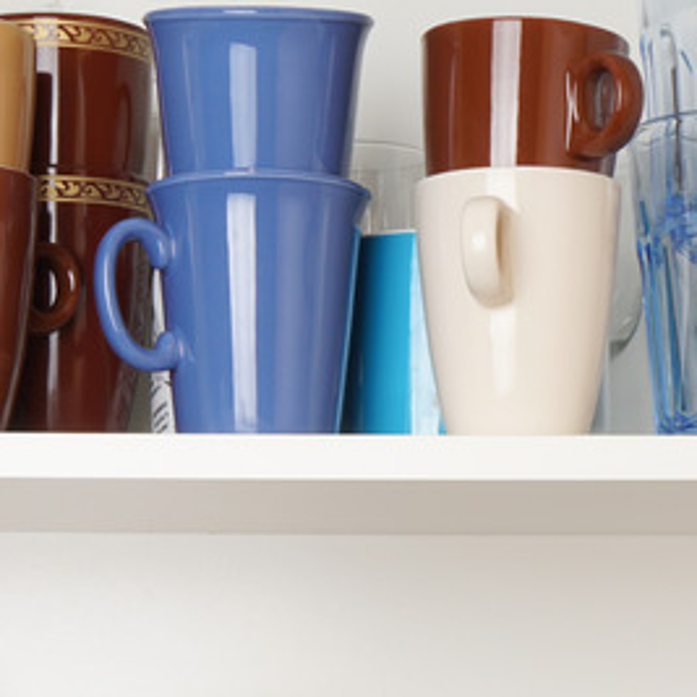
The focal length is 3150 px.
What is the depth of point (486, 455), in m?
1.226
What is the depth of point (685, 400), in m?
1.288
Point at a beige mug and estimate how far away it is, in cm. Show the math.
Pixel: (518, 296)
Endpoints: (512, 165), (518, 434)
Apparent span = √((518 - 512)² + (434 - 165)²) = 269 px
Physical span ≈ 10.7 cm
Depth = focal length × physical span / apparent span = 3150 × 10.7 / 269 = 125.3 cm
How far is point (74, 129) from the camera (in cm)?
134.7
